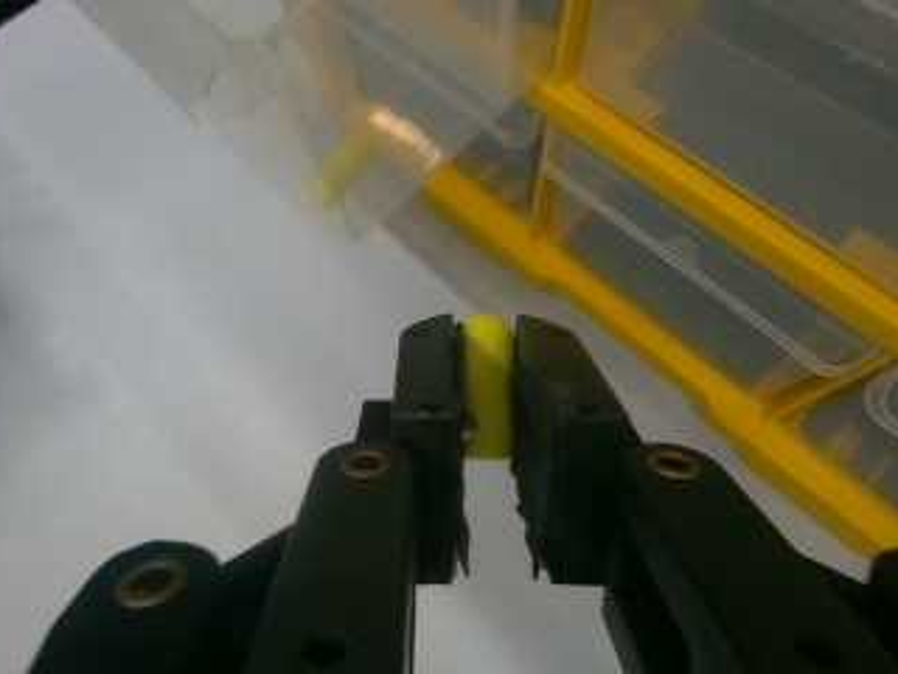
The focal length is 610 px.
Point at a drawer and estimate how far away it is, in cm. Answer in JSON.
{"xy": [736, 310], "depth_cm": 18.6}
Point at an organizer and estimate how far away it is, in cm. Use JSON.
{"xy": [346, 88], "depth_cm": 12.5}
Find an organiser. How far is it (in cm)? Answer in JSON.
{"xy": [837, 102], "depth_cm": 13.2}
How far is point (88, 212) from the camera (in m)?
0.335
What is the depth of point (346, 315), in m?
0.299
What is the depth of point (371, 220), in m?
0.173
